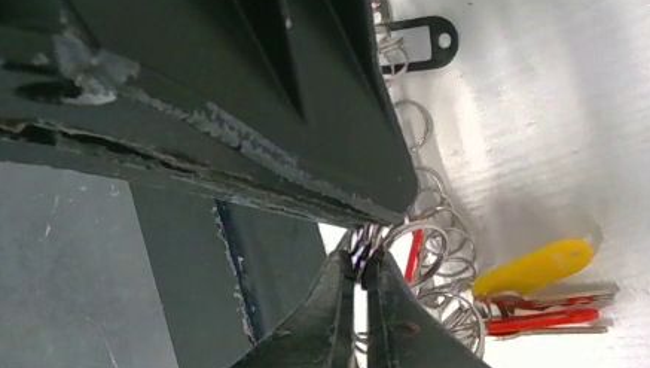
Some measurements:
(1) How much extra depth does the spot at (620, 367) have over the spot at (327, 49)?
(A) 0.25m (B) 0.12m
Solution: (B)
(2) camera to the spot at (439, 113) distance pls
(A) 0.27m (B) 0.53m (C) 2.02m (D) 1.03m
Solution: (A)
(3) the spot at (307, 160) further from lens than the spot at (646, 188)
(A) Yes (B) No
Solution: (B)
(4) Is the spot at (604, 198) located more distant from the camera compared to the spot at (322, 295)?
(A) Yes (B) No
Solution: (A)
(5) Distance from the spot at (307, 160) to the spot at (439, 113)?
(A) 0.18m (B) 0.11m
Solution: (A)
